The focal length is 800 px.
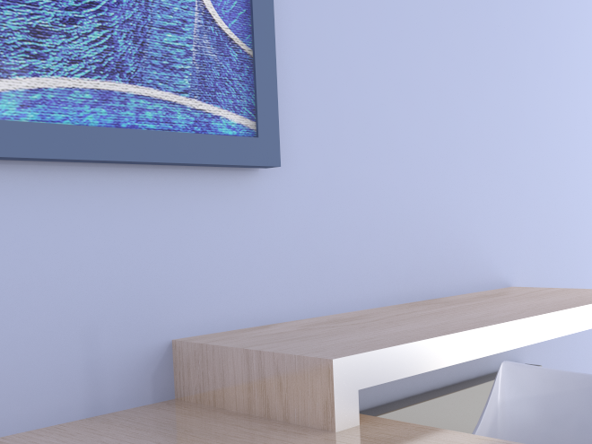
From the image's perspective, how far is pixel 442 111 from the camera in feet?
7.51

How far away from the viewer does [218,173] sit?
5.68ft

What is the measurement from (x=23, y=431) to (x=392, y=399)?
1.01 m

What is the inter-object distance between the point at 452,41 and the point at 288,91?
69cm

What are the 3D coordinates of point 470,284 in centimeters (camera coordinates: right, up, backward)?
(52, -19, -236)

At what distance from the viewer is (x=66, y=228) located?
149cm

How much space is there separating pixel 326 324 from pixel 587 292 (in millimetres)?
877

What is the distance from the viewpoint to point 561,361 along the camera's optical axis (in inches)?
107

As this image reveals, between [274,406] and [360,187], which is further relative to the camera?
[360,187]

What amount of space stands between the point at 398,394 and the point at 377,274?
0.34 m

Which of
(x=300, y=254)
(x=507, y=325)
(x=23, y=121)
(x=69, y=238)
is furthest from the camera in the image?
(x=300, y=254)

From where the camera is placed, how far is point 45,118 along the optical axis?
4.59 feet

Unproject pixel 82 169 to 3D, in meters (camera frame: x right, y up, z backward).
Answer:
(-0.40, 0.10, -1.52)

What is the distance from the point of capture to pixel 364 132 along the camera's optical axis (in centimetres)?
206

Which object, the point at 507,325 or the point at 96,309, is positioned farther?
the point at 507,325

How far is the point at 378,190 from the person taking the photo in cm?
209

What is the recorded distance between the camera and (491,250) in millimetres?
2440

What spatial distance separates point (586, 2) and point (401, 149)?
1.24 metres

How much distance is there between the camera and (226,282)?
5.69ft

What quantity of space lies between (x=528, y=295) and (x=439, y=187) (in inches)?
15.6

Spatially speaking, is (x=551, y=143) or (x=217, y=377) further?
(x=551, y=143)

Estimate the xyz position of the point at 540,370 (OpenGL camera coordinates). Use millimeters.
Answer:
(454, -275, -1440)

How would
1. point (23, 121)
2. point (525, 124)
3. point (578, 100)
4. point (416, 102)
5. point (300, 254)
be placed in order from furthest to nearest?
point (578, 100)
point (525, 124)
point (416, 102)
point (300, 254)
point (23, 121)
